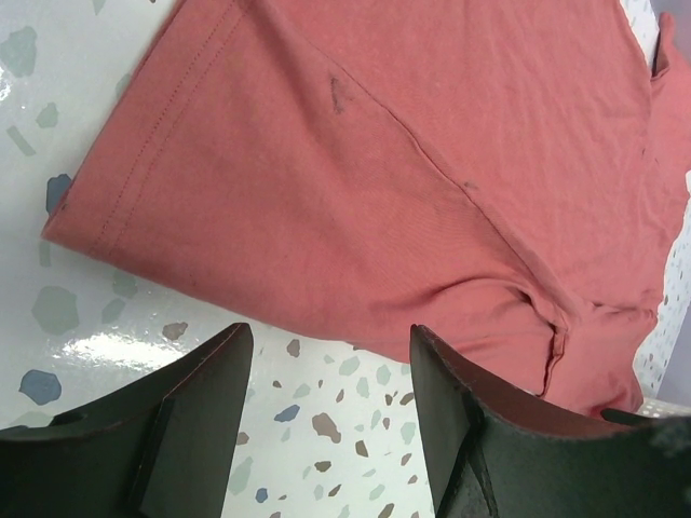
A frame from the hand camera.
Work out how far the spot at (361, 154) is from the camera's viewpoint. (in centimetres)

23.5 centimetres

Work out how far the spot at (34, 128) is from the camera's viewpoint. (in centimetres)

14.9 centimetres

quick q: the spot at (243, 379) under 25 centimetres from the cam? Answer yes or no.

Yes

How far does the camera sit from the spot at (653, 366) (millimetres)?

646 millimetres

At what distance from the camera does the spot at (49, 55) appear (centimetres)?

14.8 centimetres

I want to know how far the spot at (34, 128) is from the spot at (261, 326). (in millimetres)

127 millimetres

